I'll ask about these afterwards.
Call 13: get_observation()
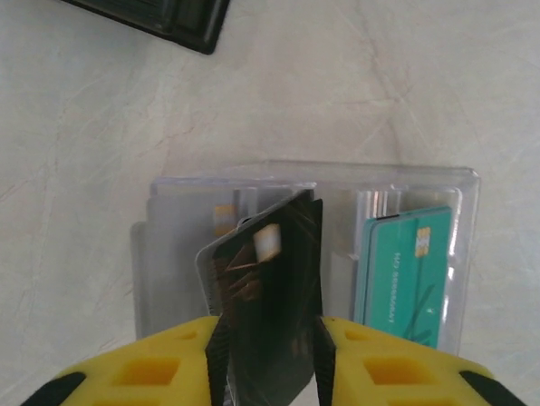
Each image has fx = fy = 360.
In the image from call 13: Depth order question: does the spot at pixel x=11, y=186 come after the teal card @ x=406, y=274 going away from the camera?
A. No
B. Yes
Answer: B
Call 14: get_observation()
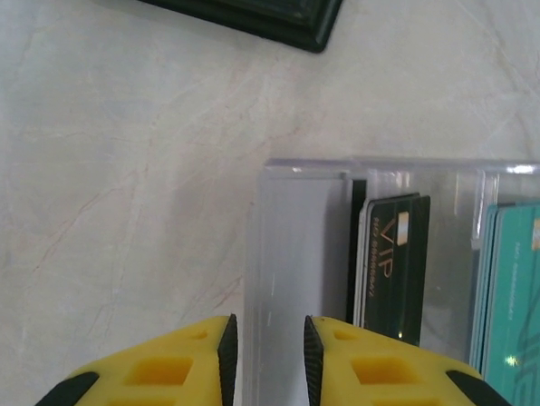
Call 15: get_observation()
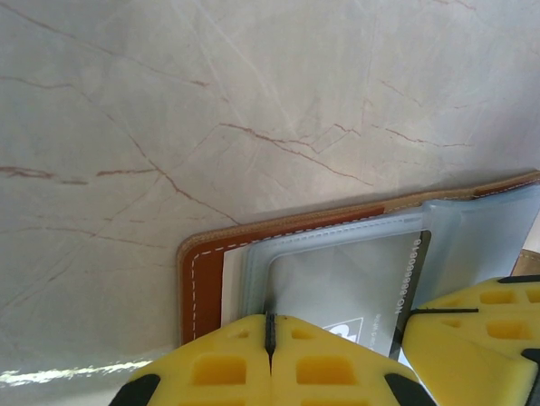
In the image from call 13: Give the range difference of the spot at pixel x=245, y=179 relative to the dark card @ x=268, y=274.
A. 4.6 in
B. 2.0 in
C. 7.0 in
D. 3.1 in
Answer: B
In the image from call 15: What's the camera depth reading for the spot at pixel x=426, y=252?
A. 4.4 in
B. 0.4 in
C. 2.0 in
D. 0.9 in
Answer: A
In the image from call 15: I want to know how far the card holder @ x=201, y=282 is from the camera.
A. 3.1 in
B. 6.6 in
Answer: A
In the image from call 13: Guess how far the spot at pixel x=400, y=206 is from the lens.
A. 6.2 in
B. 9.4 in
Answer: A
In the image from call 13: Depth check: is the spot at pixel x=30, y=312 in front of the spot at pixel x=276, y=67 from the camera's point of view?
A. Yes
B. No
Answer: B
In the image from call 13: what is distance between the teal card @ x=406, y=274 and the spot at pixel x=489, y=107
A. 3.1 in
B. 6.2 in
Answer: A
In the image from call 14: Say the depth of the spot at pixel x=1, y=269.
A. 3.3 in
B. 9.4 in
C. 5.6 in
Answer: B
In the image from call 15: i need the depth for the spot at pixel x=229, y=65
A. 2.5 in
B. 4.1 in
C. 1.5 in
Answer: A
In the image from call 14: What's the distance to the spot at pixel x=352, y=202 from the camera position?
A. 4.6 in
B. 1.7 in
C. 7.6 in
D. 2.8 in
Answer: A
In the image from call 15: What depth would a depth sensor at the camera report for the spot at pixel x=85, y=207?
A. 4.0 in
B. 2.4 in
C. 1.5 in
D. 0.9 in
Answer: B
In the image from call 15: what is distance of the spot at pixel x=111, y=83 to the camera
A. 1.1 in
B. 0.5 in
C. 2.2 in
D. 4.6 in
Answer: C
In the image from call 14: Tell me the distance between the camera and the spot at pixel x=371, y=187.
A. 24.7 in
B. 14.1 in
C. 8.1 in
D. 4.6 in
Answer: D
